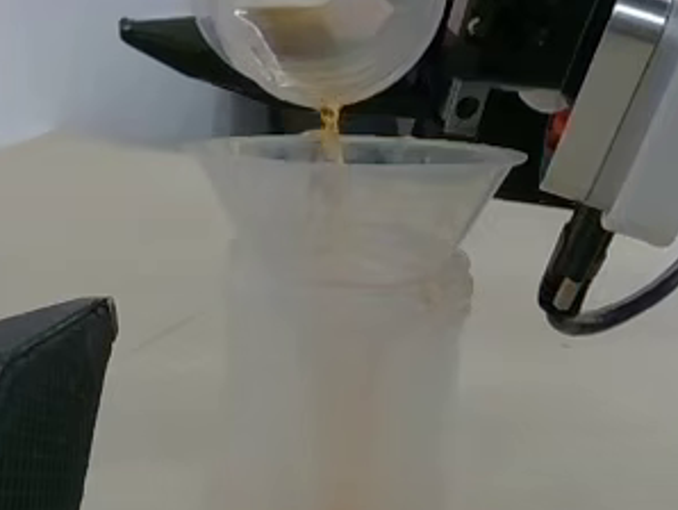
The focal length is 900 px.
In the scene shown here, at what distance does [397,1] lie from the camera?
18.9cm

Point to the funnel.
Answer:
[358,192]

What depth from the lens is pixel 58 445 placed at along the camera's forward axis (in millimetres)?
82

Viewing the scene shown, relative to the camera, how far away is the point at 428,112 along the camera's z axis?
214 millimetres

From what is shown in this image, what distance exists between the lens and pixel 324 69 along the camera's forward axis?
193mm

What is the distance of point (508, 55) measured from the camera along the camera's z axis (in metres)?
0.187

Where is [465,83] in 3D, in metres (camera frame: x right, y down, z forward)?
(0.027, -0.037, 0.195)

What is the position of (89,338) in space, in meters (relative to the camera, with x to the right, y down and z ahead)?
(-0.026, 0.009, 0.095)

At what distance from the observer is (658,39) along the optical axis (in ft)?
0.537

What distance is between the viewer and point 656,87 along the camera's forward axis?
165 mm

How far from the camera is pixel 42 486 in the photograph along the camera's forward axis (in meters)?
0.077
